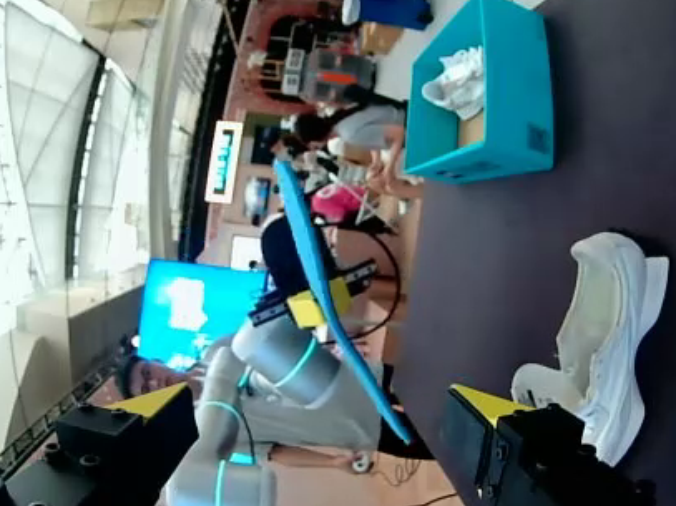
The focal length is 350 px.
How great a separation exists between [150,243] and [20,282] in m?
2.740

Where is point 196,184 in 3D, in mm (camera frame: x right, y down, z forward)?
(-2862, -1409, 6642)

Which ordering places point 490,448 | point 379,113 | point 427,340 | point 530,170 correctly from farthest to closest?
1. point 379,113
2. point 427,340
3. point 530,170
4. point 490,448

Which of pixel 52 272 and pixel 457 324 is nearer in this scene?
pixel 457 324

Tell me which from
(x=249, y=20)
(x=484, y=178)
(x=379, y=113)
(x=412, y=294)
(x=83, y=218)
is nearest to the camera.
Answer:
(x=484, y=178)

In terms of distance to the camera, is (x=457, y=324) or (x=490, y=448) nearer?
(x=490, y=448)

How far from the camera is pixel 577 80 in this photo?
1.304ft

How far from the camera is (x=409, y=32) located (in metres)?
3.629

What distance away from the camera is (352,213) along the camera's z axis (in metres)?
3.626

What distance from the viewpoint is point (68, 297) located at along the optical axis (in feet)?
14.259

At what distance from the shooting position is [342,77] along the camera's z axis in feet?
15.699

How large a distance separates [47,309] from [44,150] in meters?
2.398

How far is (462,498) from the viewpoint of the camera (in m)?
0.550

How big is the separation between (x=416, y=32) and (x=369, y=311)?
318.1 cm

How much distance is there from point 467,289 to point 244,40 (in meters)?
7.033

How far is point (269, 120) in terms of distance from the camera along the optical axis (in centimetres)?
670.7

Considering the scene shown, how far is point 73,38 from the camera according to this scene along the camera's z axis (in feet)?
11.887

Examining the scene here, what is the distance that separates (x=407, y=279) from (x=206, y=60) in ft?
20.286

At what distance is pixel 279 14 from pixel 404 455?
7080mm

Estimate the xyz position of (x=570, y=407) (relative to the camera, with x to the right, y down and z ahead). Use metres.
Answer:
(0.241, 0.155, 0.275)

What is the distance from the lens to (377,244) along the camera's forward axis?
3.365m

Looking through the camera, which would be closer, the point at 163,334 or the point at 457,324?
the point at 457,324

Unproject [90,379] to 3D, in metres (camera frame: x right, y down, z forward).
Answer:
(-3.964, 2.016, 4.329)
